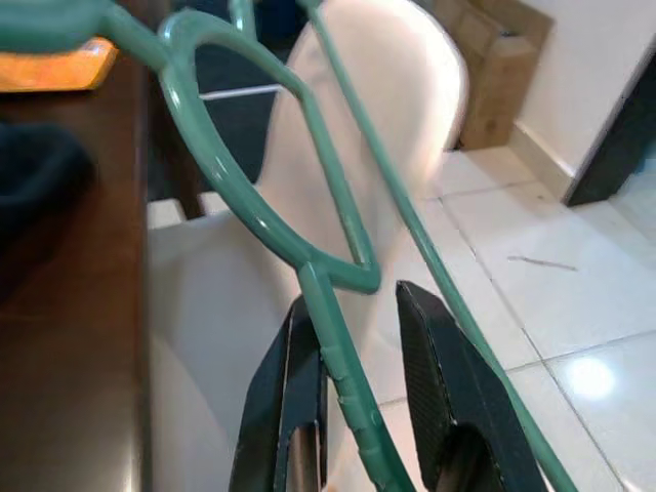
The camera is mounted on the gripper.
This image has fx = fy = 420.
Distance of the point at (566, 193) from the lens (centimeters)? 126.5
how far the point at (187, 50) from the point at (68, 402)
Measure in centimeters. 17.2
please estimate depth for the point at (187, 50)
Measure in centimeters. 9.3
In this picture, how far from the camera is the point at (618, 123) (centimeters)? 107.2
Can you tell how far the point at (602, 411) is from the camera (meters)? 0.894
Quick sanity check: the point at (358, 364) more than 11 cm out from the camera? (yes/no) no
